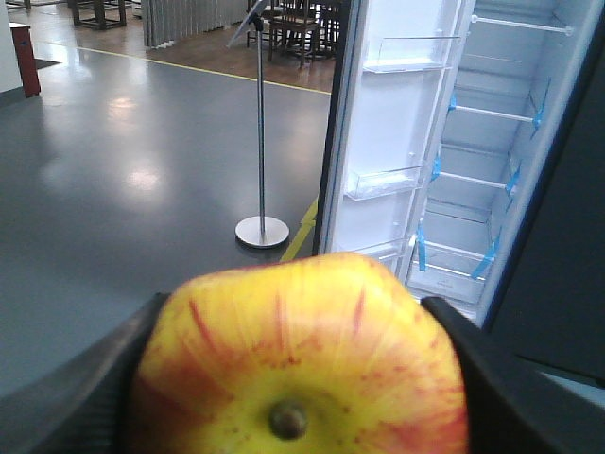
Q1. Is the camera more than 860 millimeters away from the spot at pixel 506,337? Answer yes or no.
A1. yes

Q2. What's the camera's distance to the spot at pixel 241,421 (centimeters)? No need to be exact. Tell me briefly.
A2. The z-distance from the camera to the spot at pixel 241,421 is 8 centimeters.

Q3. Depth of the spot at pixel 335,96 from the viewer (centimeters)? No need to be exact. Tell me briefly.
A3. The z-distance from the camera to the spot at pixel 335,96 is 128 centimeters.

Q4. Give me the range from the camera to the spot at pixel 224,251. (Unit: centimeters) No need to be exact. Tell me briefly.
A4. The estimated depth of the spot at pixel 224,251 from the camera is 227 centimeters.

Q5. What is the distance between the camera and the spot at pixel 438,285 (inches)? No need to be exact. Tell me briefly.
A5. Relative to the camera, the spot at pixel 438,285 sits at a depth of 75 inches.

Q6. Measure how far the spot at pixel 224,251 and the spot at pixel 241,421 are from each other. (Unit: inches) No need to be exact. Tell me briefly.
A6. From the spot at pixel 224,251 to the spot at pixel 241,421 it is 87 inches.

